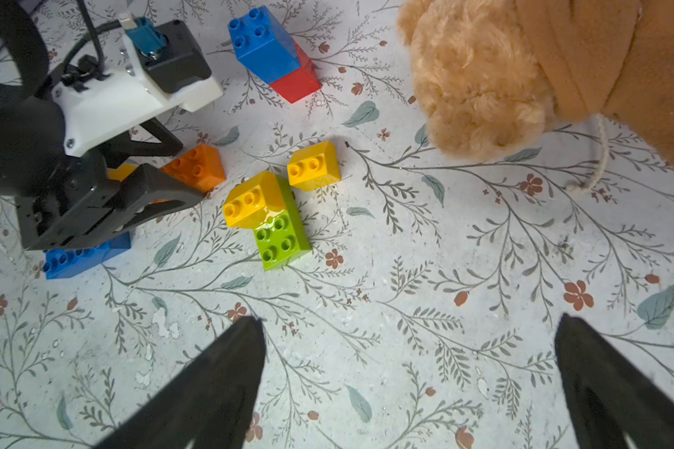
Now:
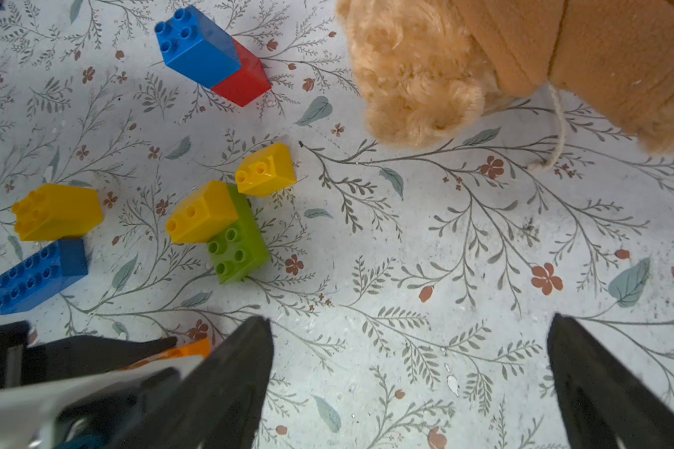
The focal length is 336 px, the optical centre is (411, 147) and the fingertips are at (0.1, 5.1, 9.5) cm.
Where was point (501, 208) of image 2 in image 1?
[538, 224]
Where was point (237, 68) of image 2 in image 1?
[296, 68]
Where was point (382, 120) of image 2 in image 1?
[447, 133]
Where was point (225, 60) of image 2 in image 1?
[288, 59]
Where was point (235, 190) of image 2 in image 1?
[285, 182]
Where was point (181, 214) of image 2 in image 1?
[239, 199]
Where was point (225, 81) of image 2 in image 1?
[283, 78]
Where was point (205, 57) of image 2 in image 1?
[272, 55]
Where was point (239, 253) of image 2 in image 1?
[286, 242]
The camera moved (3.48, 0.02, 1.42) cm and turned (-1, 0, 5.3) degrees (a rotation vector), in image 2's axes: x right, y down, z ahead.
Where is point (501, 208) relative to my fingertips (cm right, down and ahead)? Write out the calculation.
In image 1: (538, 224)
Lens distortion: small
With the camera's turn undone = (538, 224) rotated by (1, 0, -5.3) degrees = (544, 206)
Shift in x = 544 - 501 = 43 px
Pixels from centre = 544 - 411 = 133 px
Depth = (focal length * move right - pixels from centre * move ahead) / shift = (336 * 3.48 - 133 * 1.42) / 43 = (1169.28 - 188.86) / 43 = 980.42 / 43 = 22.8 cm
Right of the camera ~ 6.1 cm
Down from the camera ~ 3.8 cm
Offset = (right, down, depth) - fingertips = (6.1, 3.8, 22.8) - (0.1, 5.1, 9.5) = (6.0, -1.3, 13.3) cm
Between the fingers? no
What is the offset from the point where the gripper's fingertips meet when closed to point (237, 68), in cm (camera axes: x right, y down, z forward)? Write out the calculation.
In image 1: (296, 68)
Lens distortion: small
With the camera's turn undone = (296, 68) rotated by (1, 0, -5.3) degrees = (288, 73)
Shift in x = 288 - 237 = 51 px
Pixels from centre = 288 - 411 = -123 px
Depth = (focal length * move right - pixels from centre * move ahead) / shift = (336 * 3.48 - (-123) * 1.42) / 51 = (1169.28 - (-174.66)) / 51 = 1343.94 / 51 = 26.4 cm
Right of the camera ~ -13.7 cm
Down from the camera ~ -5.8 cm
Offset = (right, down, depth) - fingertips = (-13.7, -5.8, 26.4) - (0.1, 5.1, 9.5) = (-13.8, -10.9, 16.9) cm
Between the fingers? no
